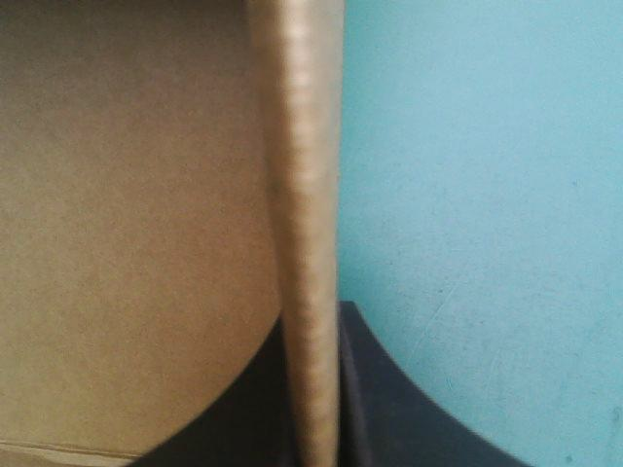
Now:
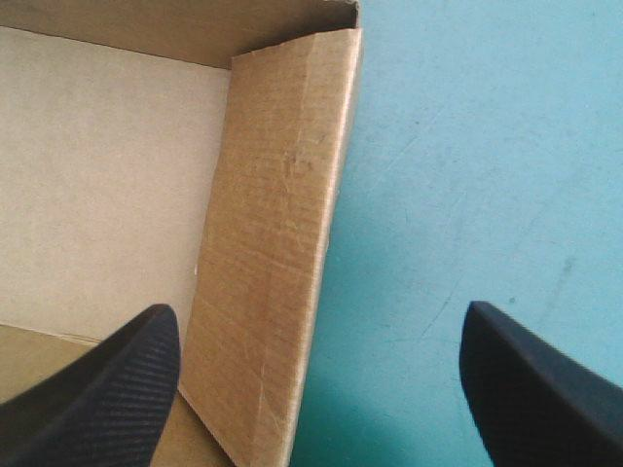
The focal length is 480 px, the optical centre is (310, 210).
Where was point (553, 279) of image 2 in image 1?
[604, 431]
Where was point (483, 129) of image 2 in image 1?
[501, 291]
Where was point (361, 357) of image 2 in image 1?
out of view
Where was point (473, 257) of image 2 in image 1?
[520, 416]
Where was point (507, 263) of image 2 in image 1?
[555, 419]
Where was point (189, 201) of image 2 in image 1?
hidden
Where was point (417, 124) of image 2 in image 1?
[440, 292]
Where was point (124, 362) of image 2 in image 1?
on the gripper
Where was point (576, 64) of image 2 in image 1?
[570, 226]
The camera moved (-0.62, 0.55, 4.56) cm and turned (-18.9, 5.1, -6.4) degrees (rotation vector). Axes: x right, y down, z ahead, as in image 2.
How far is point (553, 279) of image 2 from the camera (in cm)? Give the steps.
In image 1: (604, 431)
Lens distortion: small
With the camera's turn undone = (604, 431) rotated by (18.9, -5.1, 6.4) degrees = (510, 278)
Shift in x = 510 - 553 = -43 px
Pixels from centre = 510 - 310 = 200 px
Depth = (focal length * move right - pixels from centre * move ahead) / shift = (480 * (-0.62) - 200 * 4.56) / (-43) = (-297.6 - 912) / (-43) = -1209.6 / (-43) = 28.1 cm
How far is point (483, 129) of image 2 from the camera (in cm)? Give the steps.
In image 1: (501, 291)
Lens distortion: small
With the camera's turn undone = (501, 291) rotated by (18.9, -5.1, 6.4) degrees = (451, 149)
Shift in x = 451 - 483 = -32 px
Pixels from centre = 451 - 310 = 141 px
Depth = (focal length * move right - pixels from centre * move ahead) / shift = (480 * (-0.62) - 141 * 4.56) / (-32) = (-297.6 - 642.96) / (-32) = -940.56 / (-32) = 29.4 cm
